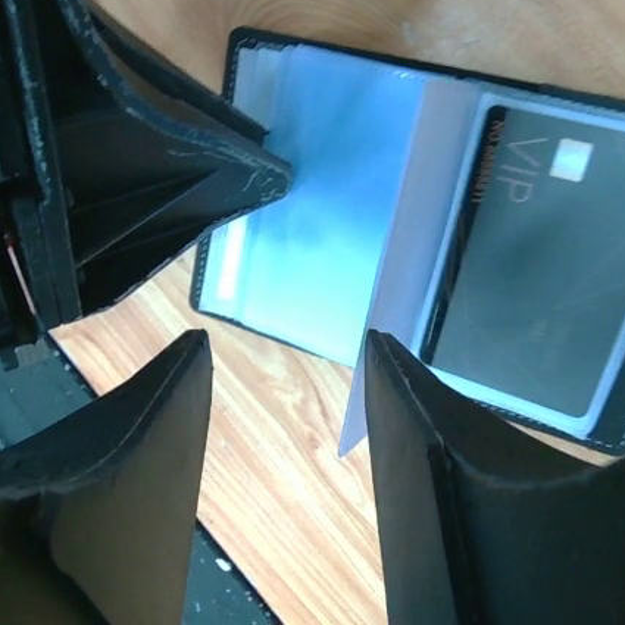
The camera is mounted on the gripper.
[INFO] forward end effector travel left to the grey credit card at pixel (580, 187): 50 millimeters
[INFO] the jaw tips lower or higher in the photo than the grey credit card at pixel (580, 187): lower
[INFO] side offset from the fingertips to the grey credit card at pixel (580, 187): 89 millimeters right
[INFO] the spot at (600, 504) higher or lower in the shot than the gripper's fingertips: lower
